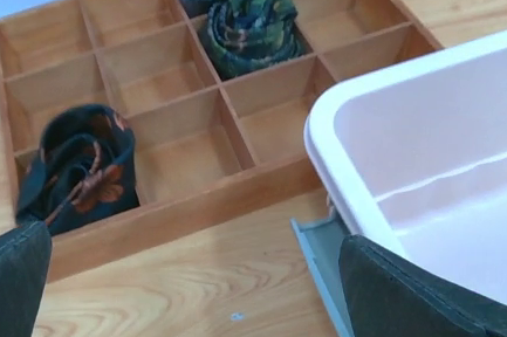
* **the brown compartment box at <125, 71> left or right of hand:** left
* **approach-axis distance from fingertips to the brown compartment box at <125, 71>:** 28.7 centimetres
